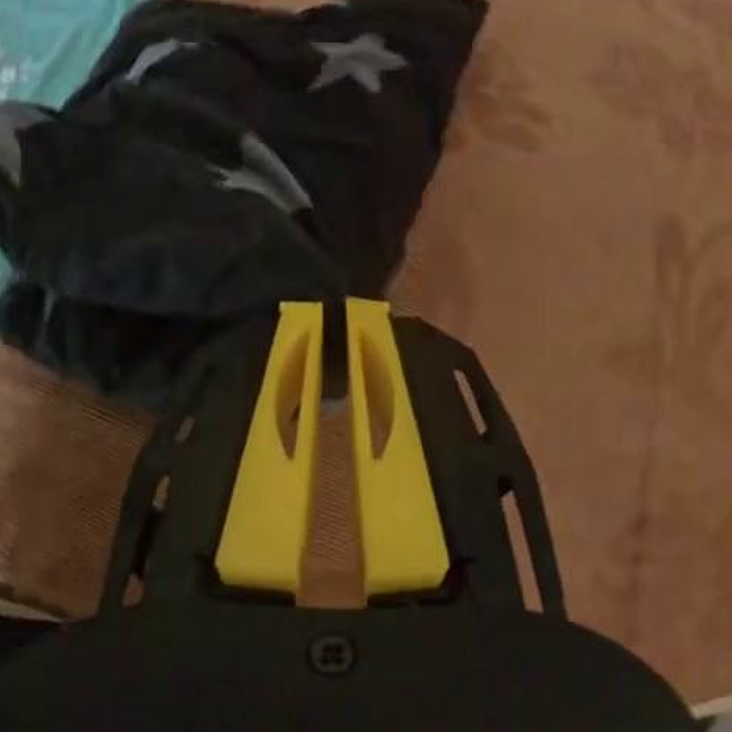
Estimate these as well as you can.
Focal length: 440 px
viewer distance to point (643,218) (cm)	38
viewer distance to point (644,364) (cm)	36
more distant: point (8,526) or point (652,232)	point (652,232)
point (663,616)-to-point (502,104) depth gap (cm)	6
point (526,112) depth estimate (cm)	39
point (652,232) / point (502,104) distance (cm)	20
